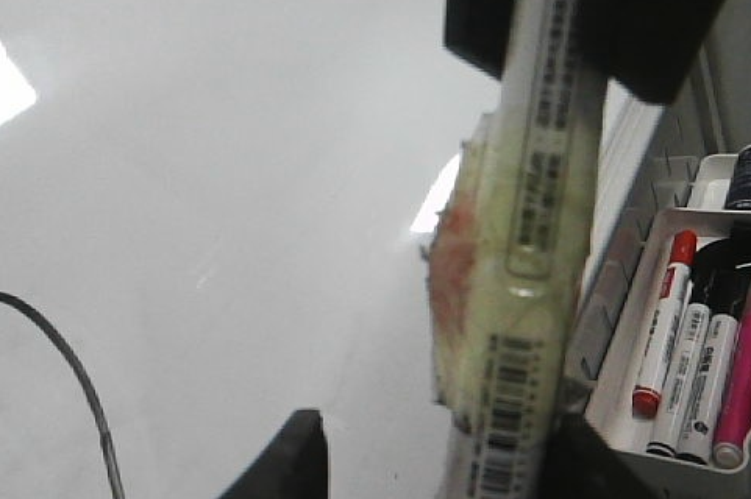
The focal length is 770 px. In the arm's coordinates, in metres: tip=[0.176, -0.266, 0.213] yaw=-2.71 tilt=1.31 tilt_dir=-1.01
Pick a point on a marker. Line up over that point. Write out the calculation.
Marker: at (647, 393)
Spot straight below the gripper: (432, 465)
Offset right in the image ≈ 0.016 m
Offset up in the image ≈ 0.217 m
Image right, in the arm's axes = (cos(yaw), sin(yaw)) = (cos(-2.71), sin(-2.71)) = (-0.908, -0.418)
Image up, in the arm's axes = (-sin(yaw), cos(yaw)) = (0.418, -0.908)
Move = offset right * image right + offset up * image up = 0.016 * (-0.908, -0.418) + 0.217 * (0.418, -0.908) = (0.076, -0.204) m
Target = tip + move = (0.176, -0.266) + (0.076, -0.204) = (0.252, -0.470) m
Length of the move = sqrt(0.076^2 + (-0.204)^2) = 0.218 m
Lined up to begin with (within 0.02 m)? 0.218 >= 0.02, so no
